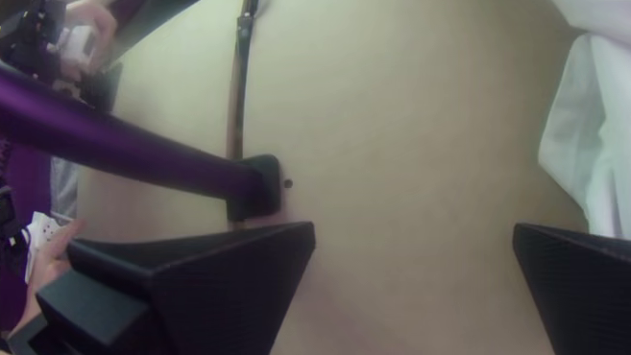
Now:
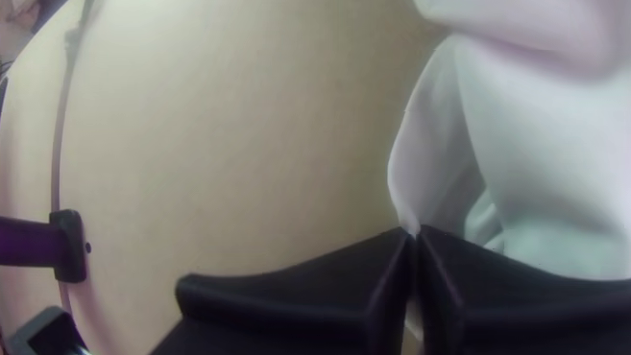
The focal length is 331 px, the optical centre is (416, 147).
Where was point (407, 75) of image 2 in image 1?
[554, 61]
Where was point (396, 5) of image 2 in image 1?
[540, 19]
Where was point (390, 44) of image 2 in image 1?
[542, 43]
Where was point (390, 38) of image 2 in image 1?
[541, 39]
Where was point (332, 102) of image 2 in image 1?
[514, 74]
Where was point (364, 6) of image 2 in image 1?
[522, 19]
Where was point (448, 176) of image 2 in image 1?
[585, 112]
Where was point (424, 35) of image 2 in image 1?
[560, 38]
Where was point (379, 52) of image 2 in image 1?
[536, 47]
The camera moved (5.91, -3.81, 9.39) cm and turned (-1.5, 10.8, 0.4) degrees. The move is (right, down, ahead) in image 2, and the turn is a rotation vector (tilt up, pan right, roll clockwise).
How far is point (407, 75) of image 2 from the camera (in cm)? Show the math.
Match in image 1: (554, 61)
Lens distortion: too large to triangulate
Depth ≈ 13.3 cm
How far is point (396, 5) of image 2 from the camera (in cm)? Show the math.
Match in image 1: (540, 19)
Lens distortion: too large to triangulate
Depth ≈ 14.2 cm
